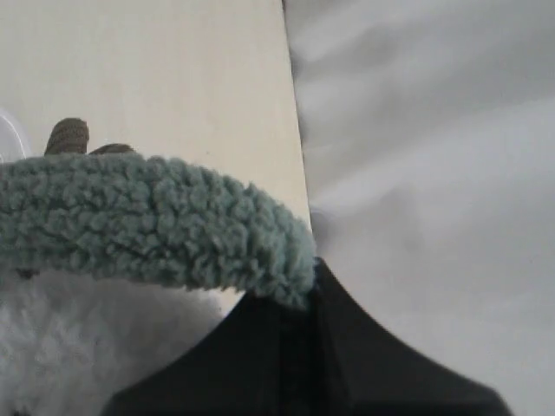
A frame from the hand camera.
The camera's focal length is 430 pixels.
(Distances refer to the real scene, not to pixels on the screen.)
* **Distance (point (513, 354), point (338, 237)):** 195 mm.
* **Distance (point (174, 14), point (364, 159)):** 235 mm.
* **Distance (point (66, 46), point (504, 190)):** 371 mm.
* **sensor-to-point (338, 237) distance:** 481 mm.
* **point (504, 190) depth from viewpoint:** 384 mm.
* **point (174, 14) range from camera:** 381 mm.
